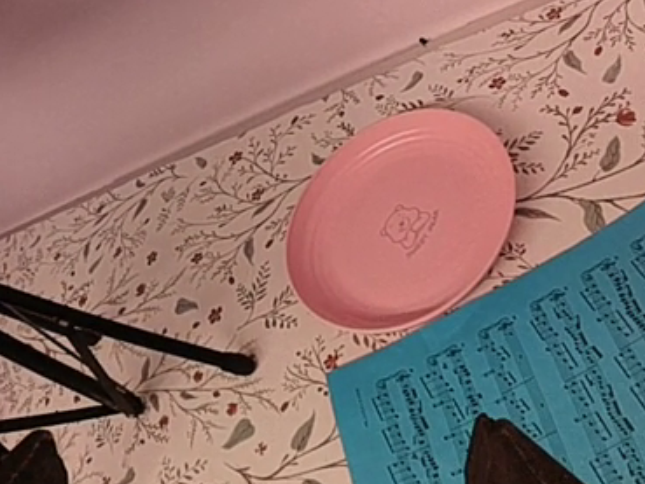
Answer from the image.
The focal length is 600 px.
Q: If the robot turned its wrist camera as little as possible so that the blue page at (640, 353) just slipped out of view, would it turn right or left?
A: left
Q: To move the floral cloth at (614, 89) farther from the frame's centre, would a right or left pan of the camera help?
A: left
